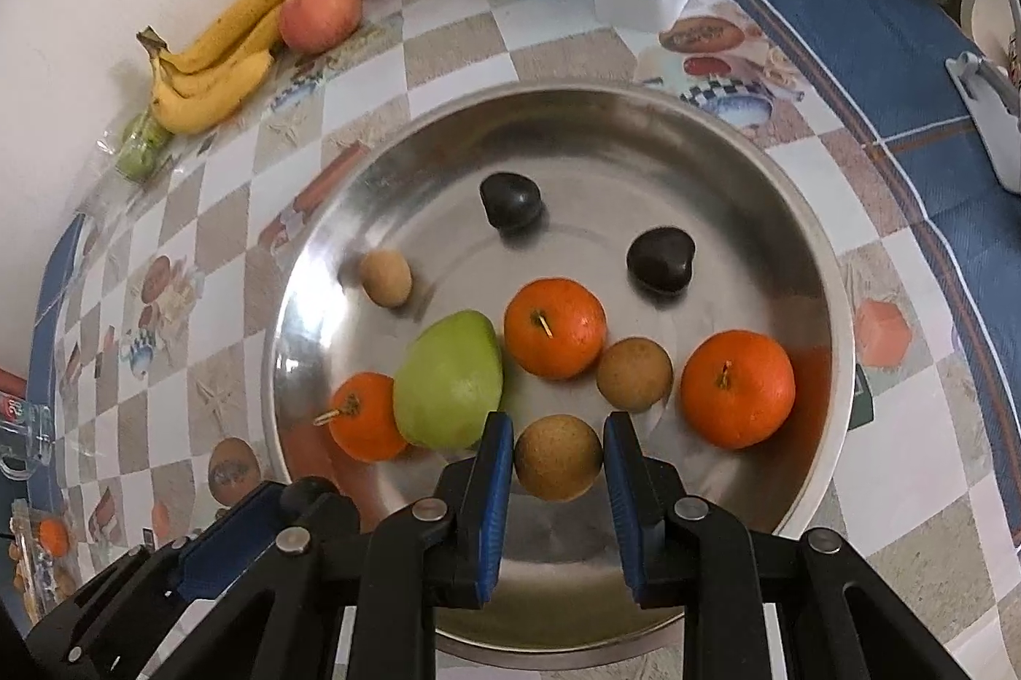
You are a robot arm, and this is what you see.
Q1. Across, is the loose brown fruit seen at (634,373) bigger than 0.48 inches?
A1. Yes.

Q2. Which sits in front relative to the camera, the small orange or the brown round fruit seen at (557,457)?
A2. Comparing the small orange and the brown round fruit seen at (557,457), the smaller distance from the camera belongs to the brown round fruit.

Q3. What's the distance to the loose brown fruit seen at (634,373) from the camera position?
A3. Along the camera's viewing axis, the loose brown fruit seen at (634,373) is 6 inches out.

